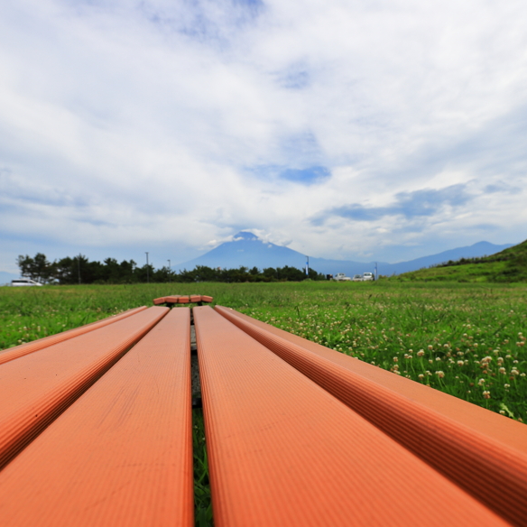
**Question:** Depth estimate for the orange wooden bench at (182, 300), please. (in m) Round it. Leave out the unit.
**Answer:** 3.3

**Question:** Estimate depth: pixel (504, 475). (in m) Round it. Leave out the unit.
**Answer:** 2.1

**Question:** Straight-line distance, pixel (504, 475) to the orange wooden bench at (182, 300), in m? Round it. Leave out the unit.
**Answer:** 2.3

